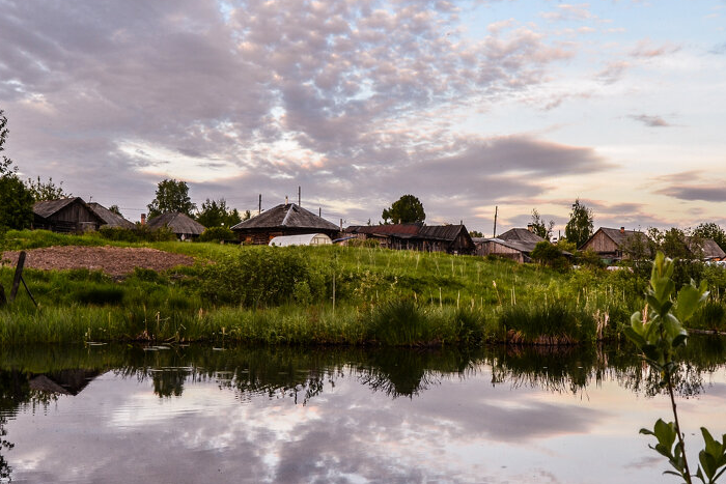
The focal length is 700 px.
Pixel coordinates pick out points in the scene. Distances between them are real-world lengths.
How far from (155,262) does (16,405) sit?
2208 centimetres

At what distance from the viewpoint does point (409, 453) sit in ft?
23.9

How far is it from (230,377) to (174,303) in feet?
32.3

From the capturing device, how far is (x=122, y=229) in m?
49.8

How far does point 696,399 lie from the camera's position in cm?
1054

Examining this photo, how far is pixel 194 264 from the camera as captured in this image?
31.1m

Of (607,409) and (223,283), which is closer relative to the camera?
(607,409)

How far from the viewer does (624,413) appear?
9.41 meters

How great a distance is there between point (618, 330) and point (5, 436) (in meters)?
15.2

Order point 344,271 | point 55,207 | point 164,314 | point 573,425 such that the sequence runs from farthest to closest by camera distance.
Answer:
point 55,207 > point 344,271 > point 164,314 > point 573,425

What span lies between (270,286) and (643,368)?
38.7ft

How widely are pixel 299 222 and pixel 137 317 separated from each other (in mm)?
48692

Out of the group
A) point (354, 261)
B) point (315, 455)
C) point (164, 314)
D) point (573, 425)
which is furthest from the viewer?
point (354, 261)

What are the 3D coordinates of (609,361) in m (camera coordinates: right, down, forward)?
(5.37, 2.60, 14.80)

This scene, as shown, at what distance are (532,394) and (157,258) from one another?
25154 mm

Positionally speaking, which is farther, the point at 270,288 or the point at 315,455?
the point at 270,288

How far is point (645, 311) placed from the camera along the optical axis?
222 centimetres

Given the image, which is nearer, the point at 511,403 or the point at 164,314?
the point at 511,403

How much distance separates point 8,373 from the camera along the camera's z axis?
41.5 ft

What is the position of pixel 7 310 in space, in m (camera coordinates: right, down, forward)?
(-9.26, 1.82, 19.11)

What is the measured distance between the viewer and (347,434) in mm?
8081

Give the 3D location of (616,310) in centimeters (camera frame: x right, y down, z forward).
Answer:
(736, 199, 1972)

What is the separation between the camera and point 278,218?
67464 millimetres
